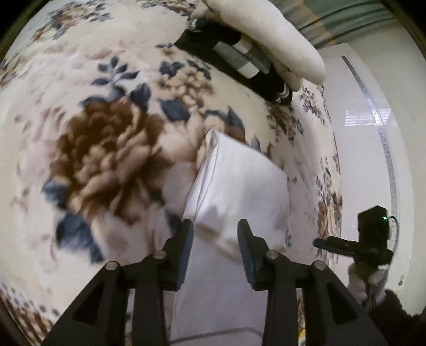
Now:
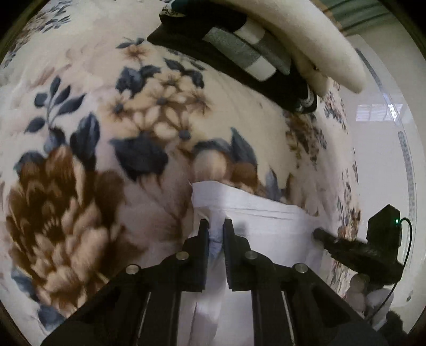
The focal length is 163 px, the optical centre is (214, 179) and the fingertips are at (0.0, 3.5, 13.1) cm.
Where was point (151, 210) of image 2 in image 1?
[179, 141]
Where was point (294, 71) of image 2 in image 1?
[273, 71]
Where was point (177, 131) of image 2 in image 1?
[195, 101]
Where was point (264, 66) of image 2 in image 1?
[251, 68]
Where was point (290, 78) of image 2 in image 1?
[270, 77]
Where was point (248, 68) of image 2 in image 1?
[240, 69]
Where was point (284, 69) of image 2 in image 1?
[265, 70]
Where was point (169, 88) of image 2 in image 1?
[190, 77]
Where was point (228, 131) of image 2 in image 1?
[226, 107]
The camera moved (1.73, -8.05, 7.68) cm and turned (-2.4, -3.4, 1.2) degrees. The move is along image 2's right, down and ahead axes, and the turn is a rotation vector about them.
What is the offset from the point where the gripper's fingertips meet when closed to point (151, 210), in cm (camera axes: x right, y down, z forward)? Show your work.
In image 1: (179, 141)
Lens distortion: small
With the camera's turn undone = (179, 141) rotated by (2.4, 3.4, -1.2) degrees = (188, 135)
Disparity in y = 135 - 210 = -75 px
Pixels from centre = 135 - 179 = -44 px
Depth = (focal length * move down - pixels from centre * move ahead) / disparity = (163 * (-8.05) - (-44) * 7.68) / (-75) = (-1312.15 - (-337.92)) / (-75) = -974.23 / (-75) = 13.0 cm
Right of the camera ≈ -5.3 cm
Down from the camera ≈ 2.6 cm
From the fingertips = (right, down, depth) - fingertips = (-5.3, 2.6, 13.0) - (0.0, 3.5, 13.1) = (-5.3, -0.9, -0.1) cm
Between the fingers? no
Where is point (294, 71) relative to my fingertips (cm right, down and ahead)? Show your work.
In image 1: (273, 71)
Lens distortion: too large to triangulate
Depth ≈ 18.0 cm
Right of the camera ≈ 11.9 cm
Down from the camera ≈ -16.1 cm
From the fingertips = (right, down, depth) - fingertips = (11.9, -16.1, 18.0) - (0.0, 3.5, 13.1) = (11.9, -19.6, 4.9) cm
Between the fingers? no
